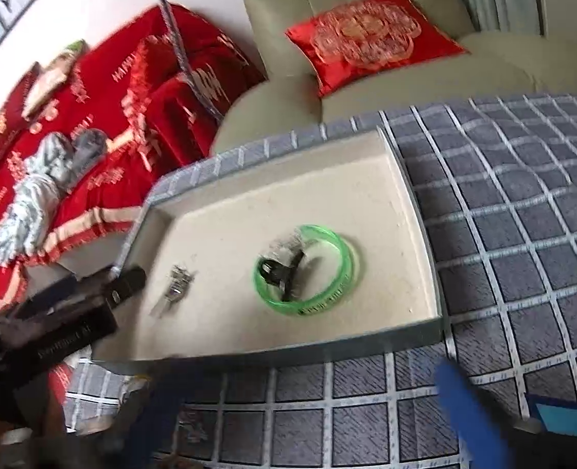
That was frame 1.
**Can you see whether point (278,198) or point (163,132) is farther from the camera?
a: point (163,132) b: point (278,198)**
a

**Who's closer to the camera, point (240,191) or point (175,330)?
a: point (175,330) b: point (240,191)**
a

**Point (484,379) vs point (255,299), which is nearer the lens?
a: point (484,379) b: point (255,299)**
a

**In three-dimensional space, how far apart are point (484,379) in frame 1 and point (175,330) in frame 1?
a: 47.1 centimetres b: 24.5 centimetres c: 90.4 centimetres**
b

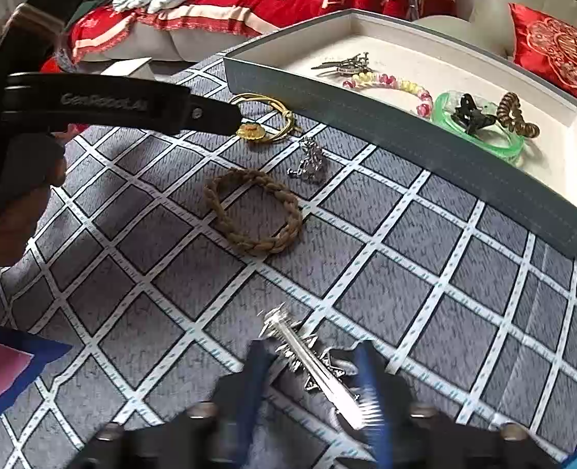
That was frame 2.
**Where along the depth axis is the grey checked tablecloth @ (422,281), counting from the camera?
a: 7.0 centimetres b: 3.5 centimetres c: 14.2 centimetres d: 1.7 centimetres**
c

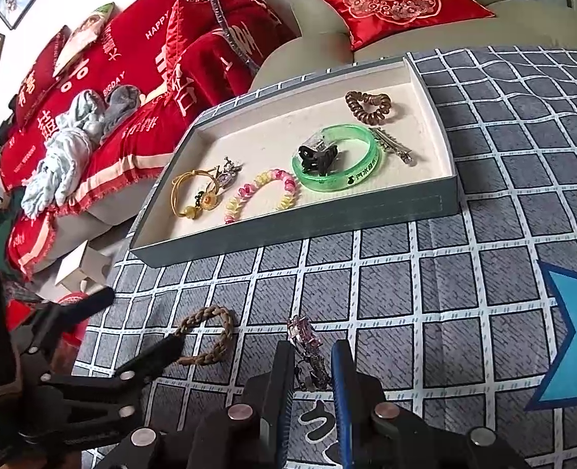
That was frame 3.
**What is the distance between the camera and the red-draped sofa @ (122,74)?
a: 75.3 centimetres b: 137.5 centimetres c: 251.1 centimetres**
b

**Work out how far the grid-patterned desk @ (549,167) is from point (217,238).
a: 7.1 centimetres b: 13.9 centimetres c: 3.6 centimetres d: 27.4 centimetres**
d

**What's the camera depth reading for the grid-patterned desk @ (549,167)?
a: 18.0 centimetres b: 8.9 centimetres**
a

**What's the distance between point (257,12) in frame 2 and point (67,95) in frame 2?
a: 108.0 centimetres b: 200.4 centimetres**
a

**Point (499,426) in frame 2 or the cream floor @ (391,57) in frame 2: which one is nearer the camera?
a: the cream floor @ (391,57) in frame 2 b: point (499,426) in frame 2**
b

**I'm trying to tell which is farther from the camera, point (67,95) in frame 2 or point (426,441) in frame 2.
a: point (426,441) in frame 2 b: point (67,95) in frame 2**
b

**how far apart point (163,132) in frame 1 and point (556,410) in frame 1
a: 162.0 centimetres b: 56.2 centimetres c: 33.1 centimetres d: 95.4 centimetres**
d

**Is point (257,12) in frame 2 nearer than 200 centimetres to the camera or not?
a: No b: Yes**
b

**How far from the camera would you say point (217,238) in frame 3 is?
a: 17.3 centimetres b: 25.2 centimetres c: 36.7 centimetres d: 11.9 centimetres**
b

